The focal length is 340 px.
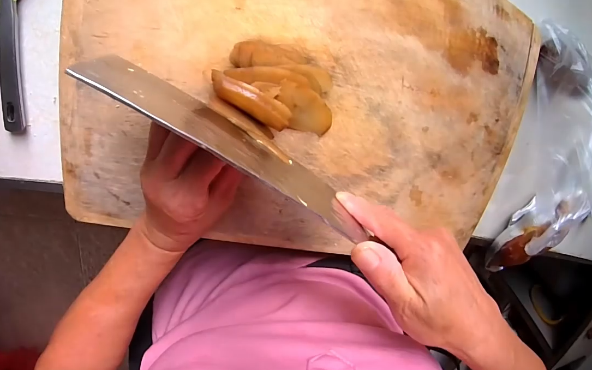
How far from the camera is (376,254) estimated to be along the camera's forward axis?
0.180m

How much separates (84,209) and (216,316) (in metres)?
0.162

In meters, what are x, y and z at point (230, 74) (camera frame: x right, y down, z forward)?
(-0.044, -0.080, 0.230)

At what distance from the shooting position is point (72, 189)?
0.256m

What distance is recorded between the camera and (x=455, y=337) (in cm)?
18.2

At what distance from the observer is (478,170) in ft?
1.108

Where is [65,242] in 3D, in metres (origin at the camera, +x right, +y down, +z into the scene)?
(-0.977, 0.228, 1.178)

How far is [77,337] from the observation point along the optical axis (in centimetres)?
22.6

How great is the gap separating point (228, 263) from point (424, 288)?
0.784ft

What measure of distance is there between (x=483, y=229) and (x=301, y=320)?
326 mm

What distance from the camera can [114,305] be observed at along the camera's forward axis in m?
0.238

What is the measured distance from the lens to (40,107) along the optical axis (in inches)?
9.42

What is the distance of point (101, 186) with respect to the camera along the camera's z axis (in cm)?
26.2

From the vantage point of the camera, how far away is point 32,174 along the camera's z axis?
26.2 centimetres

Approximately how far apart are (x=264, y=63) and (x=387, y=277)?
0.165 metres

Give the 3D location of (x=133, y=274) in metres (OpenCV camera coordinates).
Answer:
(-0.130, 0.072, 0.243)
